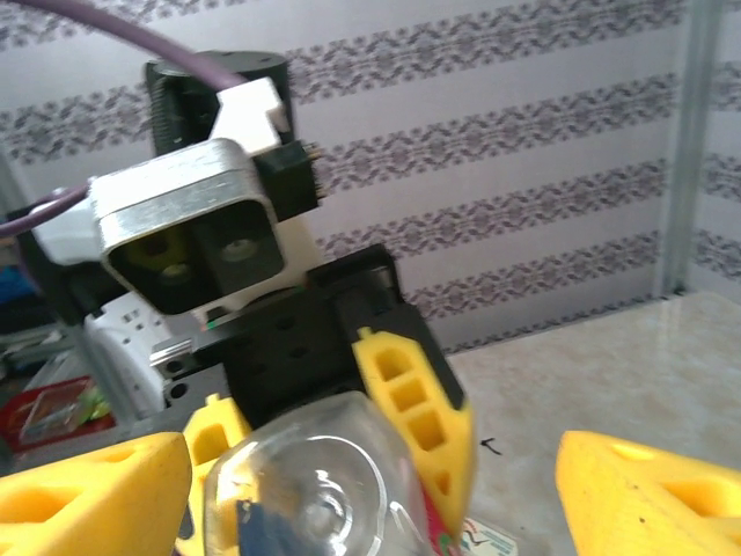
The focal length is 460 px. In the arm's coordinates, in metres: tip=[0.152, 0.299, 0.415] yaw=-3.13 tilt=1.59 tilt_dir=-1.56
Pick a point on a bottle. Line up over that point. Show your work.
Bottle: pixel (318, 488)
Going straight down, the gripper lands at: (378, 472)
Offset right in the picture ~ -0.013 m
Offset up in the picture ~ 0.000 m
Picture right, in the arm's axes = (cos(yaw), sin(yaw)) = (cos(-3.13), sin(-3.13)) = (-1.000, -0.012)
Picture up, in the arm's axes = (-sin(yaw), cos(yaw)) = (0.012, -1.000)
Move = offset right * picture right + offset up * picture up = -0.013 * (-1.000, -0.012) + 0.000 * (0.012, -1.000) = (0.013, 0.000) m
Target = tip + move = (0.152, 0.299) + (0.013, 0.000) = (0.165, 0.299) m
Distance to move = sqrt(0.013**2 + 0.000**2) = 0.013 m
Lined up to begin with (within 0.02 m)? 0.013 < 0.02, so yes
